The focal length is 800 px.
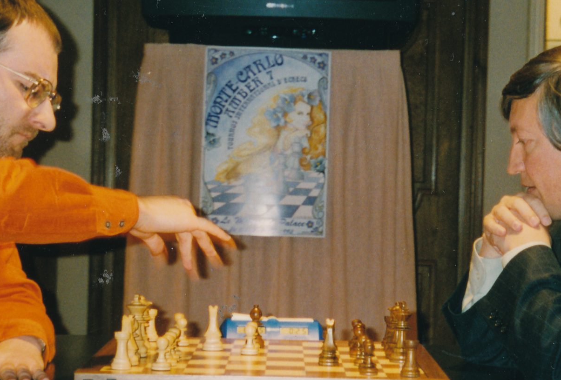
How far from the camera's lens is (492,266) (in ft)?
5.04

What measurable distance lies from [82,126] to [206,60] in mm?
883

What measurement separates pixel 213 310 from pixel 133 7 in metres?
2.55

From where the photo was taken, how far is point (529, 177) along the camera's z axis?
1.58m

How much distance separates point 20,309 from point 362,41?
7.28ft

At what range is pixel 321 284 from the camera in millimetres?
3244

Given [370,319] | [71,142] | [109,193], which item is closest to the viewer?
[109,193]

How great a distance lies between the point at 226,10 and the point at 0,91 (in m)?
1.61

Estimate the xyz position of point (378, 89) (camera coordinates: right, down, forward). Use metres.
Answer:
(0.40, -0.41, 3.26)

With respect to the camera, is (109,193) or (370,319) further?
(370,319)

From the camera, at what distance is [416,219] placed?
12.6 ft

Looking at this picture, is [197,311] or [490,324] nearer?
[490,324]

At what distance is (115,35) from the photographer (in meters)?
3.89

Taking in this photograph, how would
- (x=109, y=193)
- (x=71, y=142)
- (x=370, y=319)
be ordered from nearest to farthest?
(x=109, y=193), (x=370, y=319), (x=71, y=142)

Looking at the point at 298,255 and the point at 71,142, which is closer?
the point at 298,255

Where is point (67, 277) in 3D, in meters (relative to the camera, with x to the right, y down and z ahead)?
(-1.00, 0.42, 3.86)

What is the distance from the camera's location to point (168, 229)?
152cm

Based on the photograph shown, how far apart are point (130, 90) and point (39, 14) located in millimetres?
2101

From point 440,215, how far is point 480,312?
7.46 ft

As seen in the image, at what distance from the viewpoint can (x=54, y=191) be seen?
1427mm

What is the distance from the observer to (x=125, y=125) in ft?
12.8

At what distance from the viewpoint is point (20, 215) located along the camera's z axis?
54.9 inches

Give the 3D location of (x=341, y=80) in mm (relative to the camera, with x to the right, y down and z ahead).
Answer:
(251, -442, 3282)
